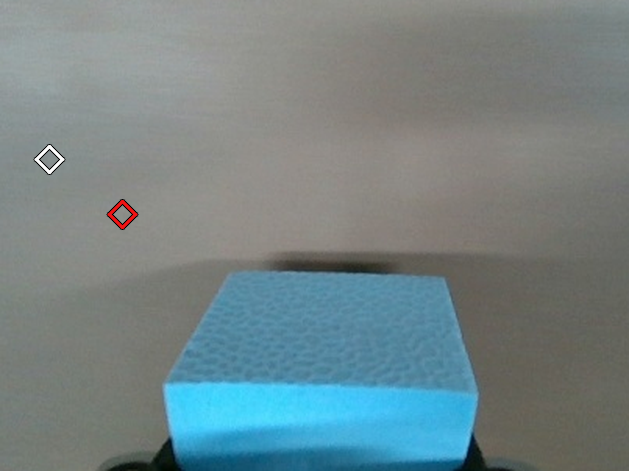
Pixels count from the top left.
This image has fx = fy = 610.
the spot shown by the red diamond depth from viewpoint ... 178 mm
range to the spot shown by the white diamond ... 175 mm
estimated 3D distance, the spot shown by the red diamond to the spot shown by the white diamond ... 25 mm
